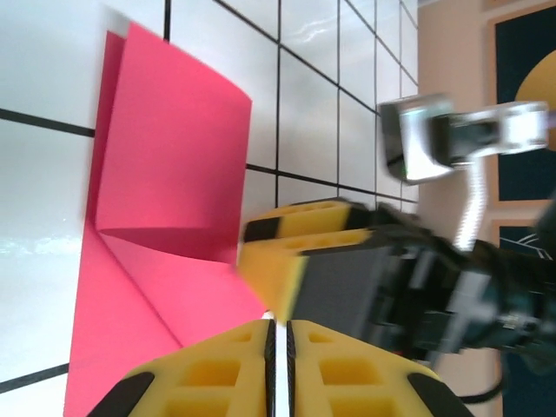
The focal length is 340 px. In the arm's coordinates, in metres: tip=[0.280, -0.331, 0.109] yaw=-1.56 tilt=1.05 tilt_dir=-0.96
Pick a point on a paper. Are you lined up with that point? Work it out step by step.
Paper: pixel (161, 290)
Spot straight below the gripper: (96, 294)
Error right in the picture: about 0.033 m
Error up in the picture: about -0.002 m
Picture right, in the arm's axes = (cos(yaw), sin(yaw)) = (cos(-1.56), sin(-1.56)) = (0.011, -1.000)
Picture up, in the arm's axes = (-sin(yaw), cos(yaw)) = (1.000, 0.011)
Move = error right * picture right + error up * picture up = 0.033 * (0.011, -1.000) + (-0.002) * (1.000, 0.011) = (-0.002, -0.033) m
New position = tip + move = (0.280, -0.331) + (-0.002, -0.033) = (0.278, -0.364) m
Length of the move = sqrt((-0.002)^2 + (-0.033)^2) = 0.033 m
Lined up (within 0.02 m)? 0.033 >= 0.02, so no
